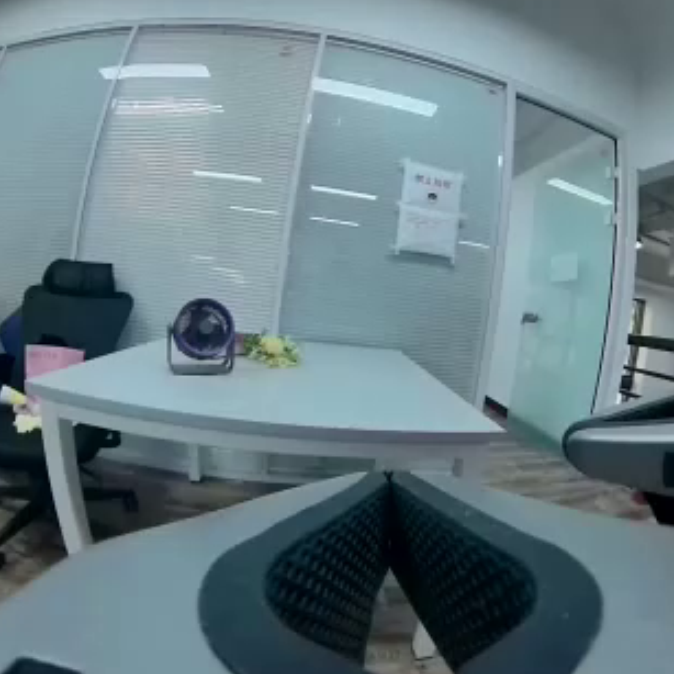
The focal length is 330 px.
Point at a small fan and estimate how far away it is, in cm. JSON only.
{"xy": [203, 334], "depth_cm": 78.6}
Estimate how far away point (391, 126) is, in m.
1.628
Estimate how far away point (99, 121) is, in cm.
127.9
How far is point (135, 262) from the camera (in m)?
1.395
